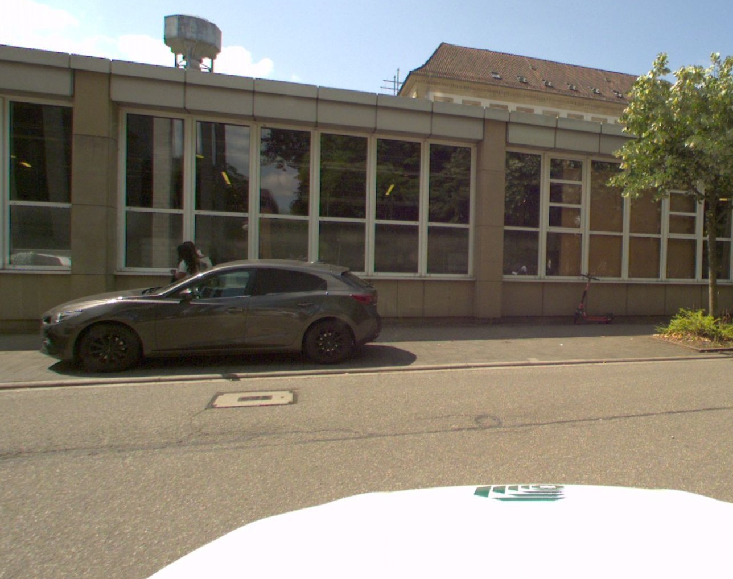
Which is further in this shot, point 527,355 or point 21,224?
point 21,224

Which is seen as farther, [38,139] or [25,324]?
[38,139]

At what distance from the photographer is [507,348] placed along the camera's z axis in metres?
9.49

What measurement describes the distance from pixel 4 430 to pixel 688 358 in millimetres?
8970

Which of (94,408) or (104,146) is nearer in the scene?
(94,408)

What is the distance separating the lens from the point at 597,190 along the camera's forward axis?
514 inches

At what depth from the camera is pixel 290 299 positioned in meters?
8.36

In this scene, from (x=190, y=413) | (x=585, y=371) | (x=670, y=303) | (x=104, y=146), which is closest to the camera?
(x=190, y=413)

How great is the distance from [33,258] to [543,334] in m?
9.77

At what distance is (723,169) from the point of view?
7.94 metres

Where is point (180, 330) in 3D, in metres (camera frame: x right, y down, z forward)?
(-2.31, 0.53, 8.25)

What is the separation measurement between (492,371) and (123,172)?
8255 mm

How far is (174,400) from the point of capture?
6812 mm

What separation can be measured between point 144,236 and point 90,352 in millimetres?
4590

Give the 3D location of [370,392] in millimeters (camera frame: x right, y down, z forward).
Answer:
(111, 1215, 6871)

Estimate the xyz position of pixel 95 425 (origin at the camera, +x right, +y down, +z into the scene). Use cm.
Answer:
(-232, 120, 586)

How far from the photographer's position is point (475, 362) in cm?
844

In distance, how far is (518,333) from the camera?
11.3m

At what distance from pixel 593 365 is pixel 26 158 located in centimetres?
2712

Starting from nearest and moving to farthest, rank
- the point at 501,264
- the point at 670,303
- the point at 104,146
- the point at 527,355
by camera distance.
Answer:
the point at 527,355, the point at 104,146, the point at 501,264, the point at 670,303

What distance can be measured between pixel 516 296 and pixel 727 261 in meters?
6.64

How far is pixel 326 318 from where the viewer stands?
8.59 metres

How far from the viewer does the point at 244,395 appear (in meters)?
7.00
